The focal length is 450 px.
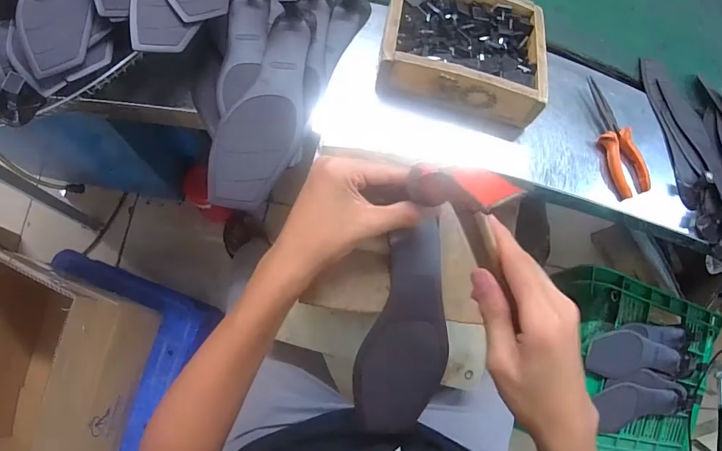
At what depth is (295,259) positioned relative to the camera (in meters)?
0.340

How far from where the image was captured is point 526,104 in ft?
1.465

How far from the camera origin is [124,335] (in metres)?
0.698

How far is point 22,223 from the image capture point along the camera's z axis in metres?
1.169

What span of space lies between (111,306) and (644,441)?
3.156ft

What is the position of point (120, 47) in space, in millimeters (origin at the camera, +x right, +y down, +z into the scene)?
(-235, -184, 382)

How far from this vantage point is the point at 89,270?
882 mm

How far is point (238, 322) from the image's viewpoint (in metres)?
0.343

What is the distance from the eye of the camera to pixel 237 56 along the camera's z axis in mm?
453

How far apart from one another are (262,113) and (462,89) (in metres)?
0.206

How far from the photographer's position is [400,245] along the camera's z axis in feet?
1.305

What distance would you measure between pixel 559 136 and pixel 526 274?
1.005 ft

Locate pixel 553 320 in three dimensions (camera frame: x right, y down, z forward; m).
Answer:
(0.116, 0.055, 0.250)

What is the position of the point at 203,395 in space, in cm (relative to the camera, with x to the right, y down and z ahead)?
(-12.8, 13.8, 33.5)

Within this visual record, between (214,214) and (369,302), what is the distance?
0.904 m

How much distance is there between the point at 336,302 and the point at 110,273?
2.478 ft

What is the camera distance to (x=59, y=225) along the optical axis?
1190 millimetres

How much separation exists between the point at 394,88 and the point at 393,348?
10.61 inches
